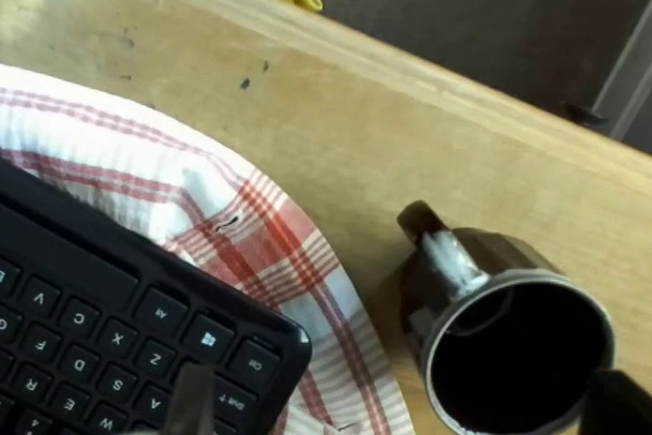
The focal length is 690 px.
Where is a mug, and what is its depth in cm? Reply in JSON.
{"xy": [507, 329], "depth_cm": 31.8}
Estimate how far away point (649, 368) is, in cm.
36.3
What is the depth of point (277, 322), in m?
0.310
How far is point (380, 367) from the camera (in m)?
0.342
